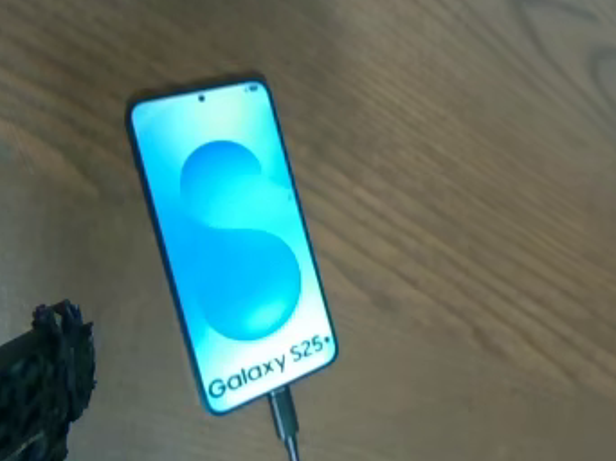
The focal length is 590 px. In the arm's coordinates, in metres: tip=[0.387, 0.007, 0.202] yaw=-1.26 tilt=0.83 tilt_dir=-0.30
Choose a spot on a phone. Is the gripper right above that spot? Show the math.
Phone: pixel (206, 141)
Going straight down, the gripper lands at: (115, 297)
Gap right in the picture ≈ 0.035 m
Gap up in the picture ≈ 0.076 m
Picture right, in the arm's axes = (cos(yaw), sin(yaw)) = (cos(-1.26), sin(-1.26)) = (0.306, -0.952)
Picture up, in the arm's axes = (-sin(yaw), cos(yaw)) = (0.952, 0.306)
Move = gap right × picture right + gap up × picture up = 0.035 × (0.306, -0.952) + 0.076 × (0.952, 0.306) = (0.083, -0.010) m
New position = tip + move = (0.387, 0.007) + (0.083, -0.010) = (0.470, -0.003) m
Length of the move = √(0.083² + (-0.010)²) = 0.084 m
Lined up (within 0.02 m)? 0.084 ≥ 0.02, so no
